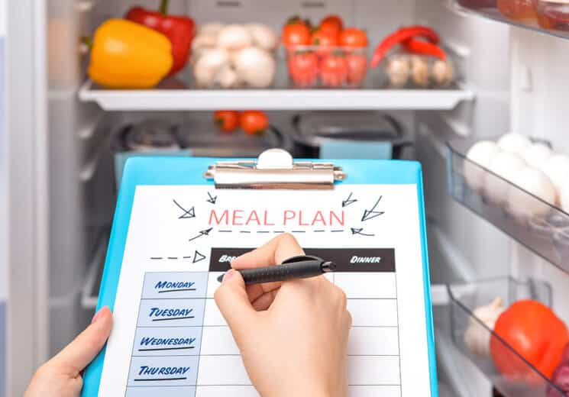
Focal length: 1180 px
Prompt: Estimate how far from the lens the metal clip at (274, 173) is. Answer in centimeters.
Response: 112.6 cm

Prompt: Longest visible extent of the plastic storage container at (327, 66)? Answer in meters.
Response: 0.107 m

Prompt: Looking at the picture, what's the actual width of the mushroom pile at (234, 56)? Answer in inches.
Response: 4.3 in

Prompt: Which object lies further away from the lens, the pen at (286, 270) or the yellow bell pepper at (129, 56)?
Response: The yellow bell pepper

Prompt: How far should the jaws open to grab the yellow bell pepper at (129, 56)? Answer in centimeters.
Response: 8.7 cm

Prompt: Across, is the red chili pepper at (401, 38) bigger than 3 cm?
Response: Nope

